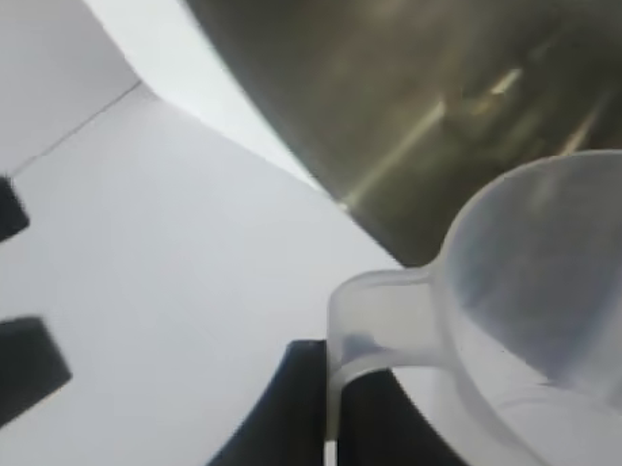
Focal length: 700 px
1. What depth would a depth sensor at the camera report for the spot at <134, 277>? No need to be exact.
0.54 metres.
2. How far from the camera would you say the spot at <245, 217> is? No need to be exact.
0.55 metres.
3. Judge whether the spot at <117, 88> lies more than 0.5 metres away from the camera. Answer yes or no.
Yes.
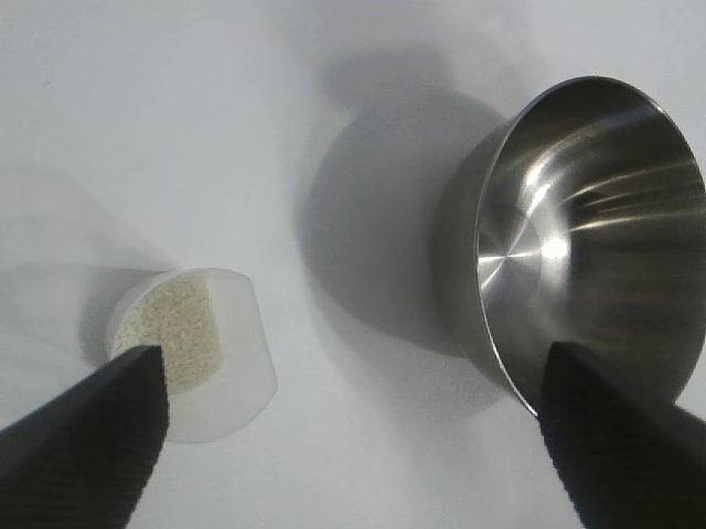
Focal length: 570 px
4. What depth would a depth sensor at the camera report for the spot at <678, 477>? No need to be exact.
0.07 metres.
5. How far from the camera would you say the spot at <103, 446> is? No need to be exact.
0.09 metres.
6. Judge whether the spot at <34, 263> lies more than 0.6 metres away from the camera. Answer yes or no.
No.
